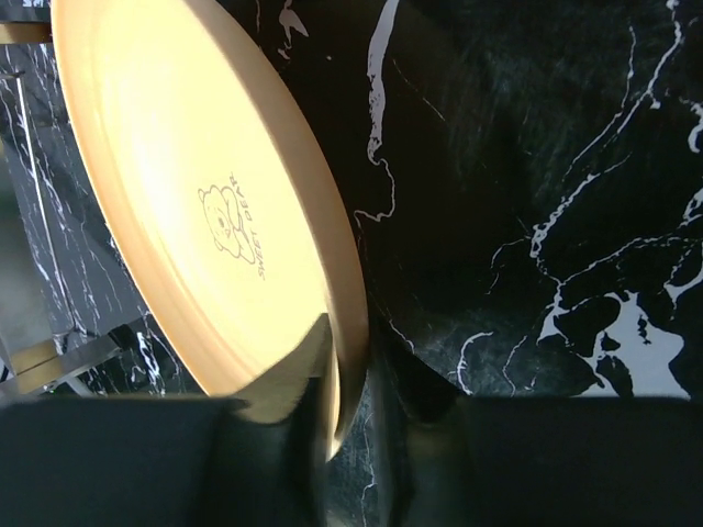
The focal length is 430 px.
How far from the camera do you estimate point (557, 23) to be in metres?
0.097

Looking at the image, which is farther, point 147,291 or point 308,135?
point 147,291

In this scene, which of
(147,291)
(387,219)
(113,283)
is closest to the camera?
(387,219)

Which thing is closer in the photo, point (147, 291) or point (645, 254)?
point (645, 254)

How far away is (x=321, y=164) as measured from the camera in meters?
0.107

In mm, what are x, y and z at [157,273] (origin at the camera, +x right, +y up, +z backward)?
(-114, -3, -246)

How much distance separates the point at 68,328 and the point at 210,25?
1.680ft

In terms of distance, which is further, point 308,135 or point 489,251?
point 489,251

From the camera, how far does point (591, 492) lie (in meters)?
0.030

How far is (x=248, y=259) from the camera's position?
19.3 centimetres

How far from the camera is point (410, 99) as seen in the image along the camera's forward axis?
126 mm

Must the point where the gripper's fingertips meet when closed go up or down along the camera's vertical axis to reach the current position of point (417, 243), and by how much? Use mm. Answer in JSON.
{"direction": "up", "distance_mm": 28}

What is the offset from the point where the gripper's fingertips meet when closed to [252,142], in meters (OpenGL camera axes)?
(-0.034, 0.063, -0.001)

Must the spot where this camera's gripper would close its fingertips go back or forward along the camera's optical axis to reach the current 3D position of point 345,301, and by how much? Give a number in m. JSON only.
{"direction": "back", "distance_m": 0.039}

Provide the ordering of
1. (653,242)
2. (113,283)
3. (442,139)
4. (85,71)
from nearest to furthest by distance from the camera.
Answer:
(653,242), (442,139), (85,71), (113,283)

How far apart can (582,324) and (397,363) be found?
2.33 inches

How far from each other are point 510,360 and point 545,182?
59mm

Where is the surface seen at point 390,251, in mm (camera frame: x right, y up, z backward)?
(12, 6, -152)

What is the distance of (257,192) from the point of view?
0.164 metres

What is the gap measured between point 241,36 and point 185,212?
0.421 ft

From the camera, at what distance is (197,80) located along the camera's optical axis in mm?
153

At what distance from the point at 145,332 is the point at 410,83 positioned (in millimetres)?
300

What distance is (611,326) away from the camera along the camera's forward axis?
0.375 feet

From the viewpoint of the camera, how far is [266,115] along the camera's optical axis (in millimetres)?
98

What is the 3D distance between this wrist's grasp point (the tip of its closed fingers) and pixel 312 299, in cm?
2.5

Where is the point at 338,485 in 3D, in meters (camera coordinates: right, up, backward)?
(-0.009, -0.122, -0.240)
